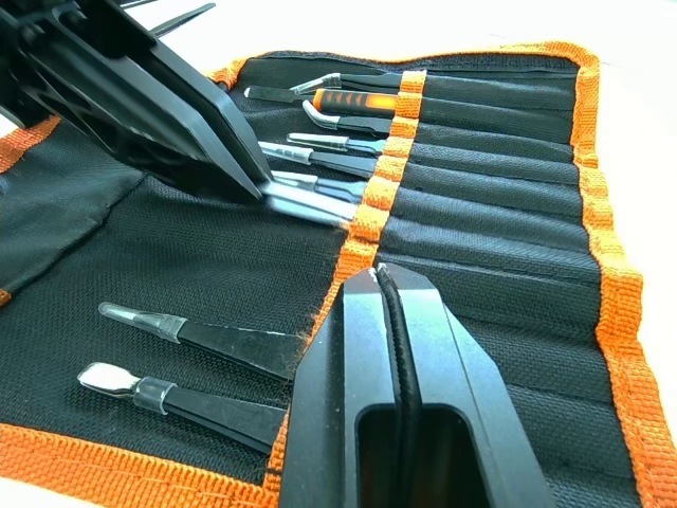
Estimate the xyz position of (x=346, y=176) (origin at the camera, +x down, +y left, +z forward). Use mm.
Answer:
(-29, -3, 158)

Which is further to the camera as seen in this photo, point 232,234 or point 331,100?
point 331,100

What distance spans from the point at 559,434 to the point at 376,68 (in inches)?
6.81

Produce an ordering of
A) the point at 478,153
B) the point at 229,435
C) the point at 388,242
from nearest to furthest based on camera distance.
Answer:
the point at 229,435 → the point at 388,242 → the point at 478,153

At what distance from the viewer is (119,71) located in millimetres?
117

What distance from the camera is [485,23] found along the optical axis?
0.861 ft

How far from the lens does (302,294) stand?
12.4 centimetres

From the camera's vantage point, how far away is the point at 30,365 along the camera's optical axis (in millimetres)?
117

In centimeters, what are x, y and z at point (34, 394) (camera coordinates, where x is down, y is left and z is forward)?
(3.7, 8.1, 11.1)

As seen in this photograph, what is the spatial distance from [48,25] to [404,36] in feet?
0.65

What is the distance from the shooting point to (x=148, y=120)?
0.12 m

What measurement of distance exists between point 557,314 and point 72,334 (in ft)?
0.45

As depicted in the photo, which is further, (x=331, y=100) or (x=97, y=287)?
(x=331, y=100)

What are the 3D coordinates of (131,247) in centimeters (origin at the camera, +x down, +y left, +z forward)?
(-0.3, 7.1, 14.3)

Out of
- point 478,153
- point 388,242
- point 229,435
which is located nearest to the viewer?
point 229,435

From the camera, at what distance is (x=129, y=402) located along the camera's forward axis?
0.352ft

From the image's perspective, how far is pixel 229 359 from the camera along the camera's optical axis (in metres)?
0.11

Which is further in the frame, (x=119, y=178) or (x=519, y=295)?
(x=119, y=178)

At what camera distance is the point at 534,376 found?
102 mm

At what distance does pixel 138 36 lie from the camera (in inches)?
5.31

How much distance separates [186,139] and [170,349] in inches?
2.45

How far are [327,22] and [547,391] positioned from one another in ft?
0.88

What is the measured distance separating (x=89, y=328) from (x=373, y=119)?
13.2 centimetres
